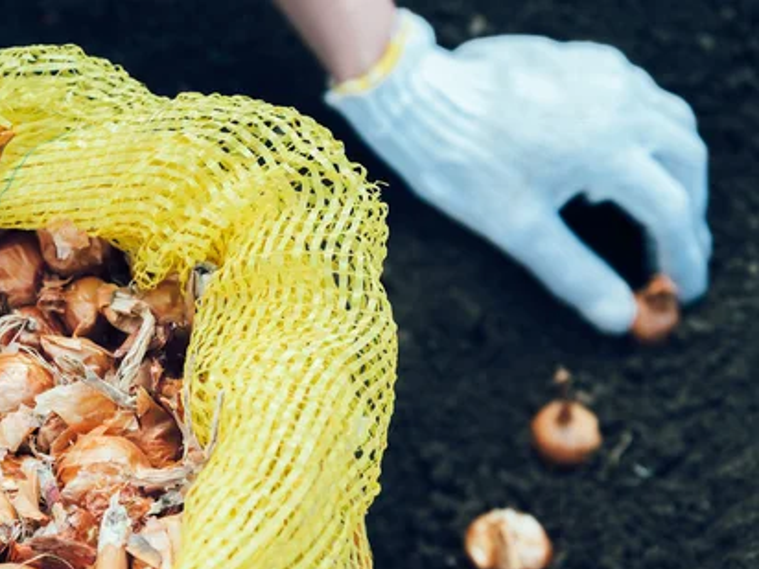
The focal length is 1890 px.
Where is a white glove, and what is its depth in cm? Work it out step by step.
Pixel: (544, 153)
Opposite edges: (341, 87), (710, 238)
Size in the image = sqrt((710 - 341)^2 + (238 - 87)^2) = 399 px
True size: about 16.3 cm
Depth = focal length * true size / size in the image = 1890 * 16.3 / 399 = 77.2 cm
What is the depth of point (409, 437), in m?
0.77
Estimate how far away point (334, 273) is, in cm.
56.6
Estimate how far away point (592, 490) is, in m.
0.76
